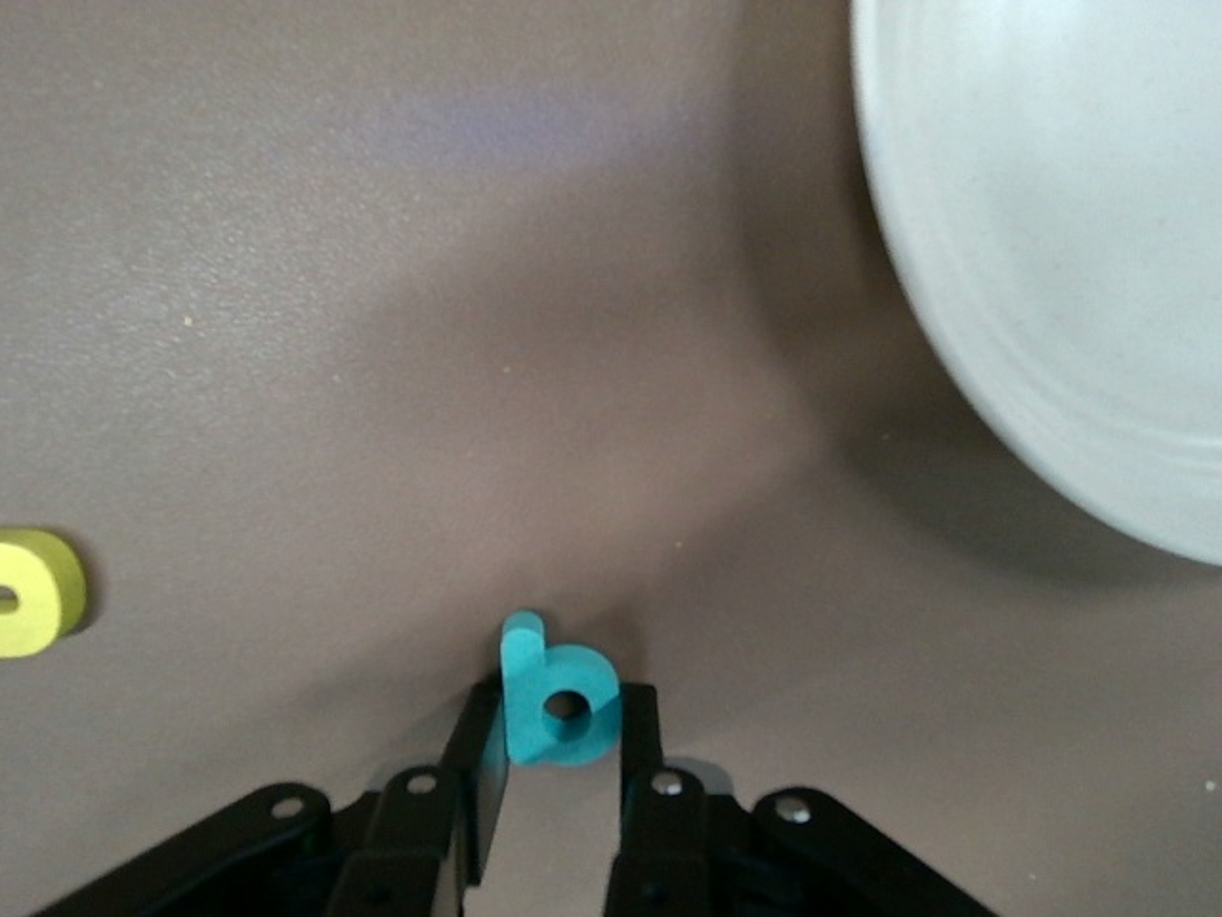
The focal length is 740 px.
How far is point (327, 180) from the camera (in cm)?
13.2
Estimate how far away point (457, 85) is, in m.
0.130
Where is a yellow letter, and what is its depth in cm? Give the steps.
Location: (35, 595)
Opposite edges: (44, 530), (44, 648)
Apparent size = 648 - 530 = 118 px
True size ~ 2.2 cm
Distance from the camera = focal length * true size / apparent size = 740 * 2.2 / 118 = 13.8 cm
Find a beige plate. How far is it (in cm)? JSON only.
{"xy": [1070, 287], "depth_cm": 14.0}
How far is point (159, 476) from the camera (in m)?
0.141
